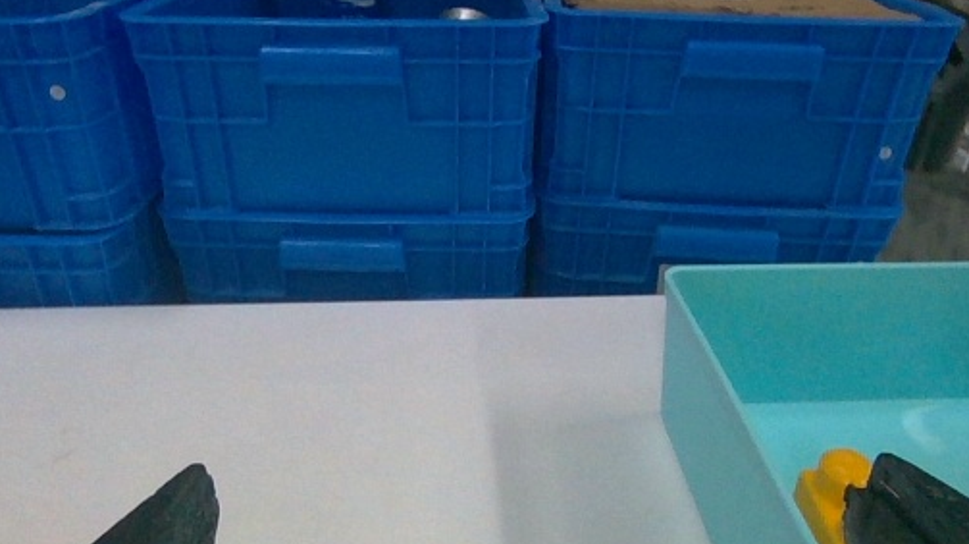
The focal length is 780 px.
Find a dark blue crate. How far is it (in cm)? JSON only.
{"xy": [669, 107], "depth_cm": 62.6}
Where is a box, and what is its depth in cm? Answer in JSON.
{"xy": [600, 249], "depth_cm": 69.2}
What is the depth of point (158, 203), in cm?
64.8
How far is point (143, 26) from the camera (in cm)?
55.4
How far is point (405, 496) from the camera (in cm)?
43.6
